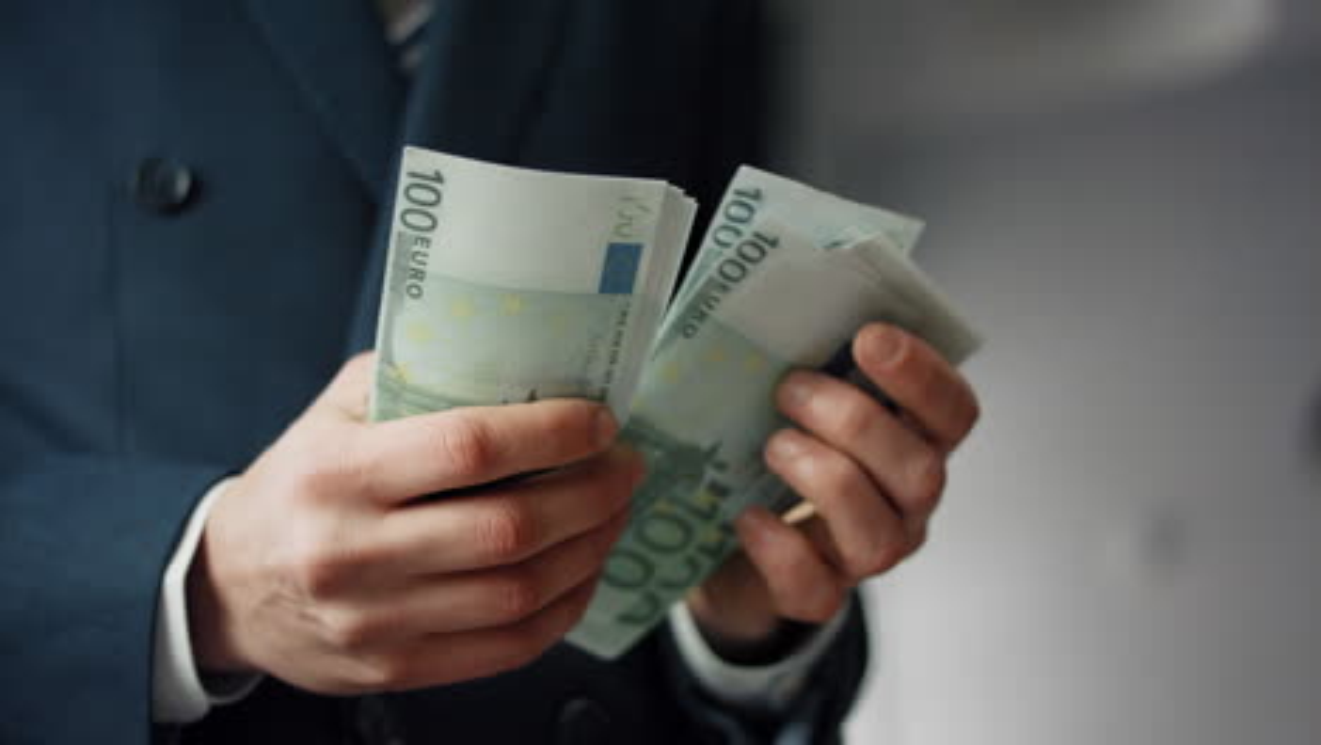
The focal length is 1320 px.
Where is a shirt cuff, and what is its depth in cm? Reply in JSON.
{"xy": [176, 639], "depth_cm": 36.5}
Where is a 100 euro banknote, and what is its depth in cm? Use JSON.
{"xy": [735, 396], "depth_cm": 39.4}
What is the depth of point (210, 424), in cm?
43.1
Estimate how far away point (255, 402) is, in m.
0.434
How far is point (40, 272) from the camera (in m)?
0.408
